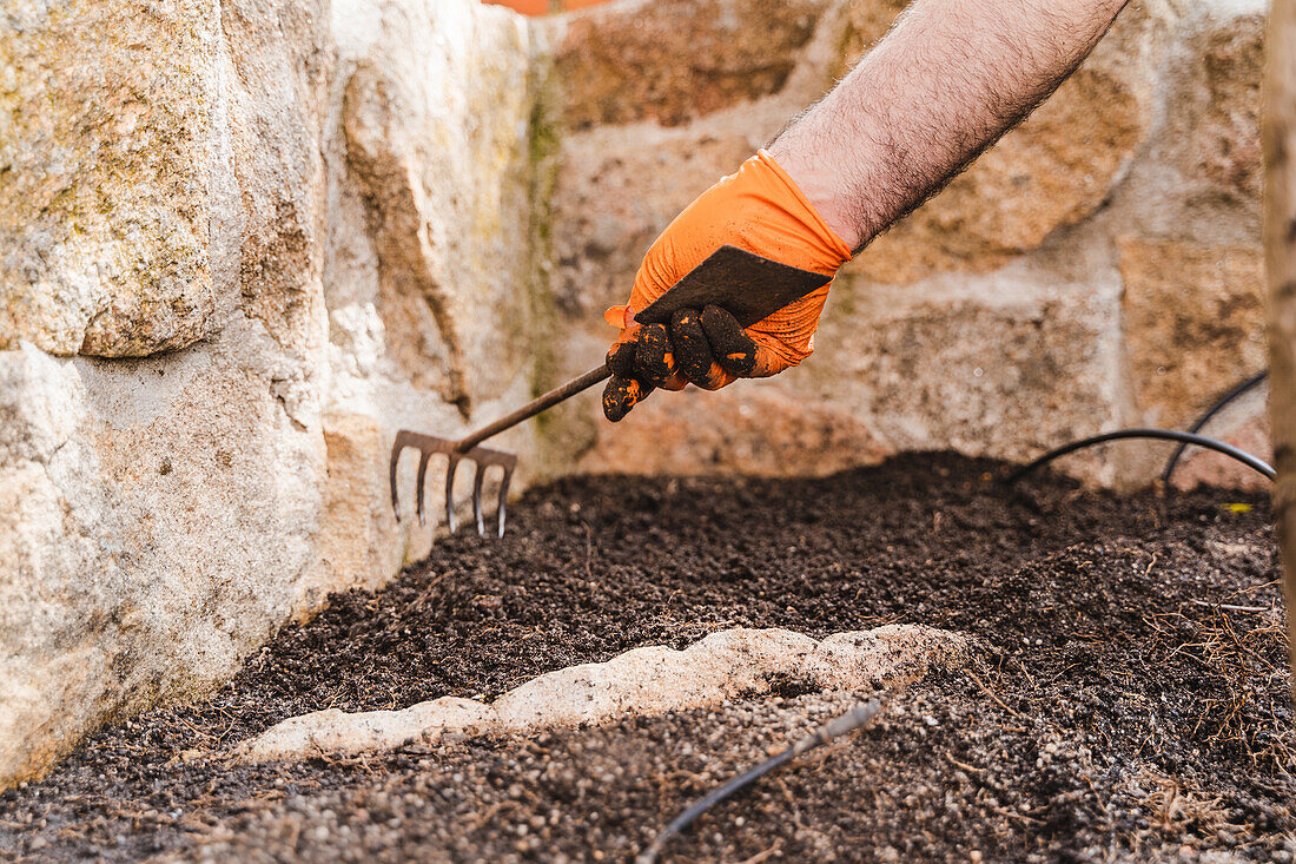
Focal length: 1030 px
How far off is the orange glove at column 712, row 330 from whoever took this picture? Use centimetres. 55.4 centimetres
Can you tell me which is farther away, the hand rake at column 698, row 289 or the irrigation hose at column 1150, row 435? the irrigation hose
